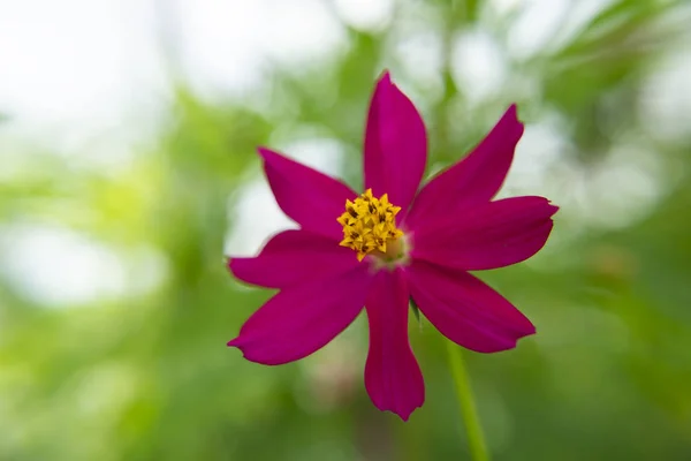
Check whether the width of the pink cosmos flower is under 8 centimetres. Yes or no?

Yes

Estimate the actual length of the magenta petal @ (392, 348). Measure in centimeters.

Based on the photo, the length of the magenta petal @ (392, 348) is estimated at 2.5 centimetres.

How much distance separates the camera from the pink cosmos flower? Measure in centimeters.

The estimated depth of the pink cosmos flower from the camera is 19.6 centimetres.

